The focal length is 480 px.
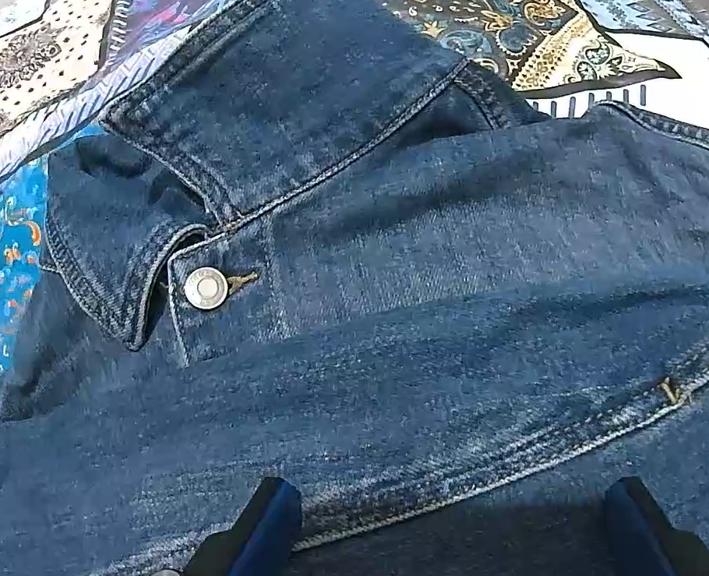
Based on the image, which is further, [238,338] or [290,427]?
[238,338]

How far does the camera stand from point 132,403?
0.166m

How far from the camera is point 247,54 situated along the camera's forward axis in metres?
0.167

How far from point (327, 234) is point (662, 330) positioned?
12.1 centimetres

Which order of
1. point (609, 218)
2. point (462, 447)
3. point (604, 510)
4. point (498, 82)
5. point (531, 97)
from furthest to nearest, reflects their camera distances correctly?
point (531, 97) → point (498, 82) → point (609, 218) → point (462, 447) → point (604, 510)

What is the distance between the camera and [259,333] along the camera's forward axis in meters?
0.166

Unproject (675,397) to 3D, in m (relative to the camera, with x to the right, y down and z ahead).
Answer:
(0.091, 0.029, 0.112)

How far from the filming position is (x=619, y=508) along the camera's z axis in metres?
0.088

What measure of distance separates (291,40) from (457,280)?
0.112 metres

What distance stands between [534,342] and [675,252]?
0.066 metres

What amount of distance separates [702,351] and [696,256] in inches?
1.71

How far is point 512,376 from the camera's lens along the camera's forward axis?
0.132m

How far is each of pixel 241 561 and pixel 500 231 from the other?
0.437 ft

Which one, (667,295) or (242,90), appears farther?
(242,90)

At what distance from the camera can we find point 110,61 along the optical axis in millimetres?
354

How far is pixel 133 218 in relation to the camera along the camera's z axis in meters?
0.186

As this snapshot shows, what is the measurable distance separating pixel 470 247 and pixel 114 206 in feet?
0.493

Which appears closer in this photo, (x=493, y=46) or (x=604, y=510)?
(x=604, y=510)

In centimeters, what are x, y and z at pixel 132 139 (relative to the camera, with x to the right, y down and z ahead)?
(-9.5, -6.4, 18.0)

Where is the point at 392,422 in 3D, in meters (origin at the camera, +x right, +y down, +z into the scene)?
(0.010, 0.038, 0.133)

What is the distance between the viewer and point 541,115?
7.18 inches

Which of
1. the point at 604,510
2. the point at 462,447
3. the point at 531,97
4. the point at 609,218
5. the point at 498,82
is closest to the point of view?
the point at 604,510

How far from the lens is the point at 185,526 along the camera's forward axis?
0.419 feet
